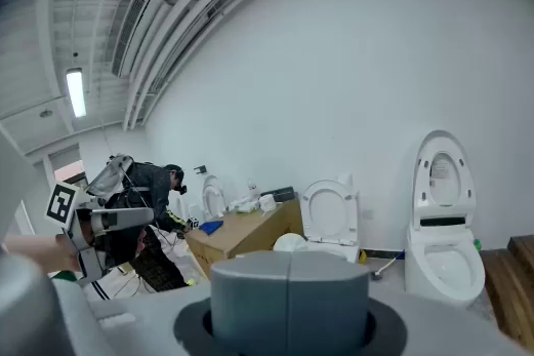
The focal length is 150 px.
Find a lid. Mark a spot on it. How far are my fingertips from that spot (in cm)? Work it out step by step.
Where the fingertips would meet: pixel (277, 270), depth ≈ 10.7 cm
Lid: pixel (329, 208), depth ≈ 94.2 cm
Forward = object depth - fingertip depth = 94.2 - 10.7 = 83.5 cm
Right of the fingertips ≈ 27.1 cm
Down from the fingertips ≈ 1.4 cm
Straight-line distance = sqrt(forward^2 + right^2 + down^2) = sqrt(83.5^2 + 27.1^2 + 1.4^2) = 87.8 cm
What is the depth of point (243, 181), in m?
1.673
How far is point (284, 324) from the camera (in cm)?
5.4
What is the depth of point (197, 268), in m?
1.276
